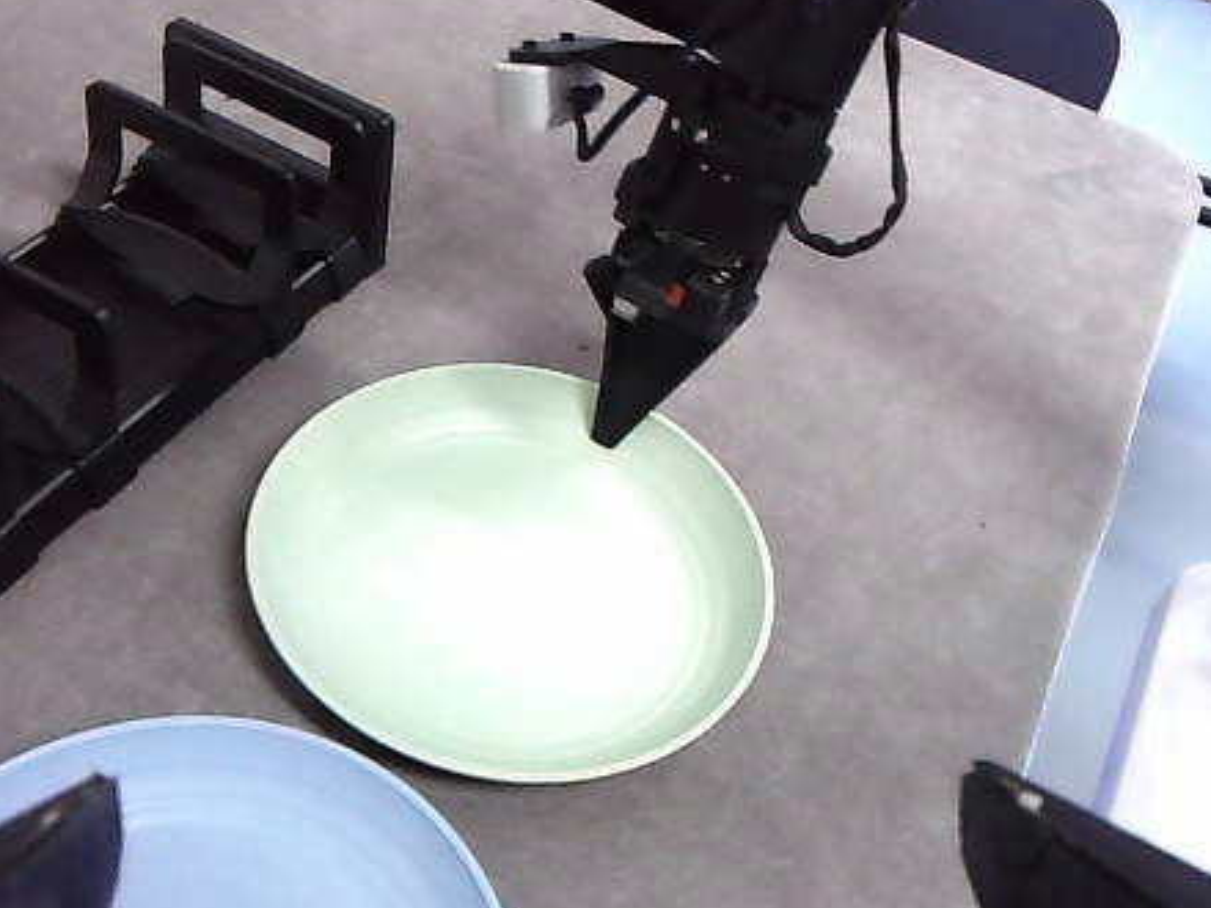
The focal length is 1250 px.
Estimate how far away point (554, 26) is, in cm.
77.9
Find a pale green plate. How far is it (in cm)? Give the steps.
Position in the image: (518, 598)
Endpoints: (249, 572), (769, 572)
Apparent span = 769 - 249 = 520 px
True span: about 20.3 cm
Distance = focal length * true span / apparent span = 1250 * 20.3 / 520 = 48.8 cm
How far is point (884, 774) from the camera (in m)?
0.462
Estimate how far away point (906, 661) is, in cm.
49.8
